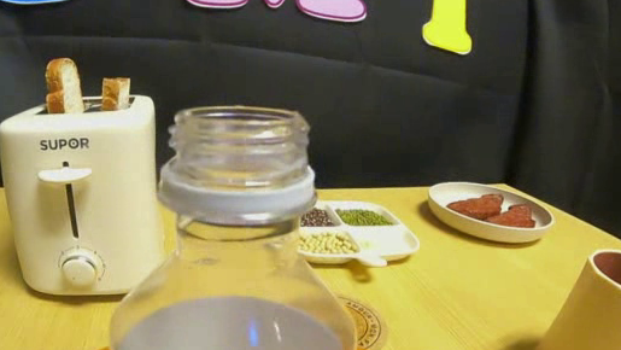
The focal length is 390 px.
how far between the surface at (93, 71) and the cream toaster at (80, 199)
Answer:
Roughly 40.4cm in a straight line.
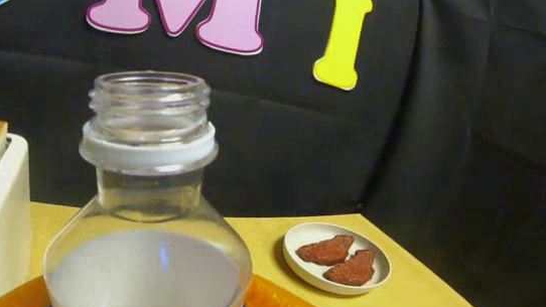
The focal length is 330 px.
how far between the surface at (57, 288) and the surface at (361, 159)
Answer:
Roughly 99.0cm in a straight line.
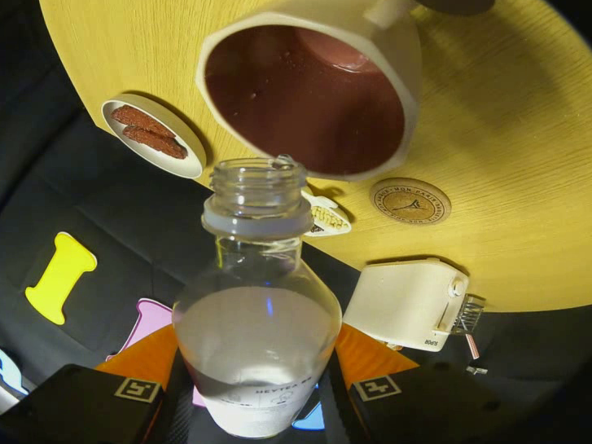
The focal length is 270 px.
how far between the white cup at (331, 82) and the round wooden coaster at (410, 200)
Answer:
Roughly 20.9cm in a straight line.
